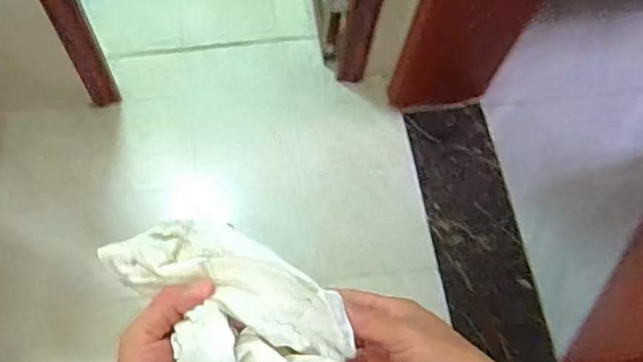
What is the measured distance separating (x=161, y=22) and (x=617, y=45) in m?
1.493

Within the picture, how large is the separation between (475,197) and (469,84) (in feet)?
1.055

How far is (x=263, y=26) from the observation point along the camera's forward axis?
1791 mm

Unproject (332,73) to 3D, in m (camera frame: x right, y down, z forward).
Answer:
(0.025, -0.331, 1.744)

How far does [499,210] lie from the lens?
1551 millimetres

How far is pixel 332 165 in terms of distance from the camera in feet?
5.246

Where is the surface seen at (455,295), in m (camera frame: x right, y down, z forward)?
(0.344, 0.305, 1.469)

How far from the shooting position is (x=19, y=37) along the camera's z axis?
1.439 metres

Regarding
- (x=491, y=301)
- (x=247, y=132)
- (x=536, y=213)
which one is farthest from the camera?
(x=536, y=213)

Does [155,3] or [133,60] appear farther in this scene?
[155,3]

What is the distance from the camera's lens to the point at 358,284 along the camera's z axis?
1440 millimetres

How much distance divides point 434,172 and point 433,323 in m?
1.243

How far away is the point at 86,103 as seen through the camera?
156.8cm

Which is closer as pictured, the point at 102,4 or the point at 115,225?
the point at 115,225

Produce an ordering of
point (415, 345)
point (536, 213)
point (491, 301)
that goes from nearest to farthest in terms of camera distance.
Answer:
point (415, 345) < point (491, 301) < point (536, 213)

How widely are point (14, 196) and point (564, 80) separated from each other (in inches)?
70.11

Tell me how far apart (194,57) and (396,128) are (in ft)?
2.088

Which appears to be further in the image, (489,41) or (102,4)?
(102,4)

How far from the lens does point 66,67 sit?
1509mm

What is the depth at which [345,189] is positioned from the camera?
1.565 metres

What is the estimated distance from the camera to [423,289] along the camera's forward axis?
145.6 cm

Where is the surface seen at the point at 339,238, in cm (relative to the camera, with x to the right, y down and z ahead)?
(4.5, 16.0, 150.1)

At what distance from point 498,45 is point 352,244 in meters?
0.650
